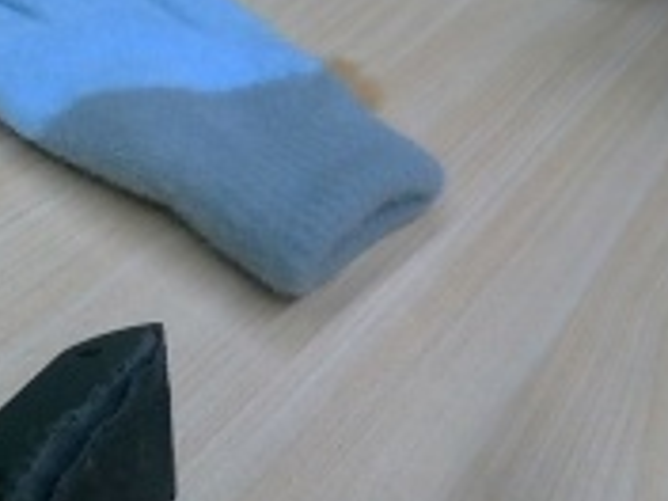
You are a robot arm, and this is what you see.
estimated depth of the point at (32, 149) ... 0.190 metres.
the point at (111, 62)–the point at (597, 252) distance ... 0.124 metres.
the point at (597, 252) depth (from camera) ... 0.203 metres.
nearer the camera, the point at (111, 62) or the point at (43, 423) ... The point at (43, 423).
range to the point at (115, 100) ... 0.186 metres.
